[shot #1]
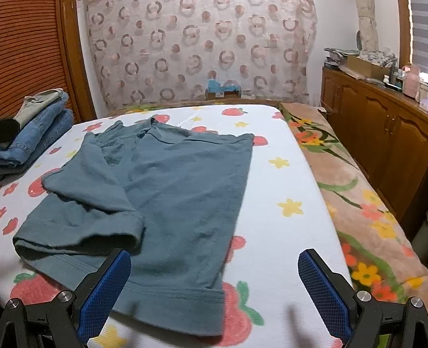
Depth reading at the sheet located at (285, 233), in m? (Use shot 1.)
0.177
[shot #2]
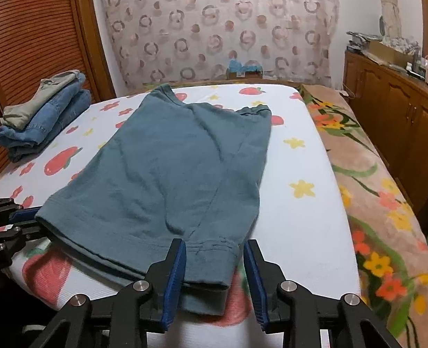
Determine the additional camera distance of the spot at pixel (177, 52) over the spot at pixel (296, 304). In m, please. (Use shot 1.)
1.670
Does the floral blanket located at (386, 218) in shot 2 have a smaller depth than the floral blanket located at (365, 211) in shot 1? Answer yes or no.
yes
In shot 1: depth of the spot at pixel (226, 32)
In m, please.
1.667
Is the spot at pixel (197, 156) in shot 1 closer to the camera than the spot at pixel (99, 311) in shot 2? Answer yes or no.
no
